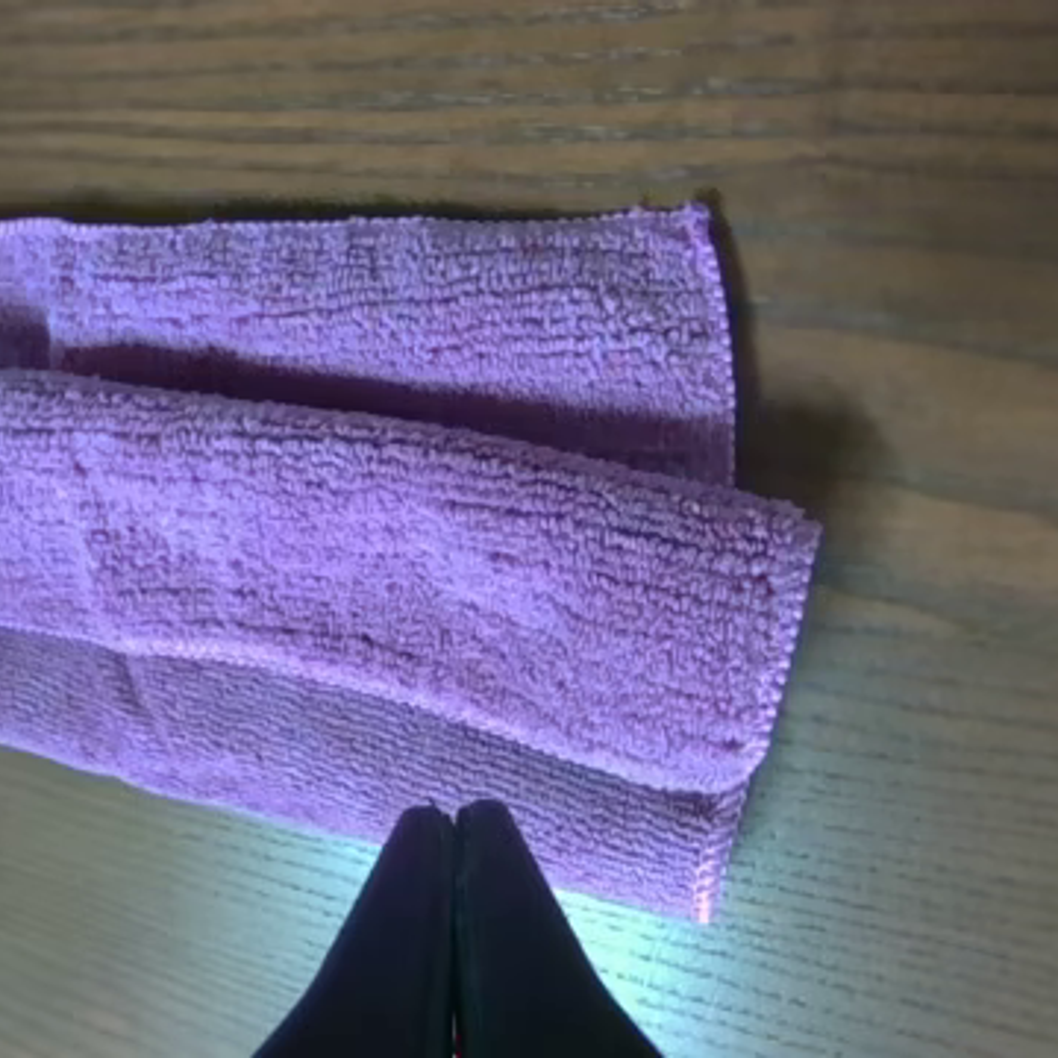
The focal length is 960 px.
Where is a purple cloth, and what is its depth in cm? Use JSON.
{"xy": [245, 509], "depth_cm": 18.2}
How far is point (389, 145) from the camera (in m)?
0.185
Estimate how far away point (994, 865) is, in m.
0.173
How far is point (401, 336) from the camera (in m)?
0.179
